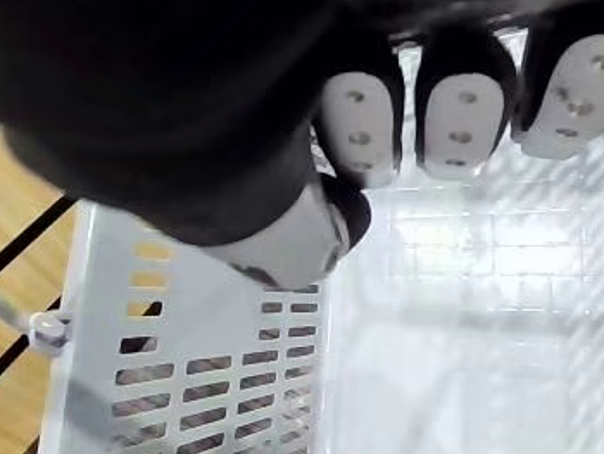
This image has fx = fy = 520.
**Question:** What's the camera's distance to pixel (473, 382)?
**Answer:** Maybe 34.5 cm.

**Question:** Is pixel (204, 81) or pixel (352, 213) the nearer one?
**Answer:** Closer: pixel (204, 81)

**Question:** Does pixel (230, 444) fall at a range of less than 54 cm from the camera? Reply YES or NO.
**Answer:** YES.

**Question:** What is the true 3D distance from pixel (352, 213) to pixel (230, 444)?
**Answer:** About 25.0 cm, straight-line.

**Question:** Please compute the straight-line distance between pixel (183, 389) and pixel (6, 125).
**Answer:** I'd say 25.1 cm.

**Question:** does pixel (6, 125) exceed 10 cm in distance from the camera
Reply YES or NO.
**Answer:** NO.

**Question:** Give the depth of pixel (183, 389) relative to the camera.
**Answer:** It's 29.8 cm away.

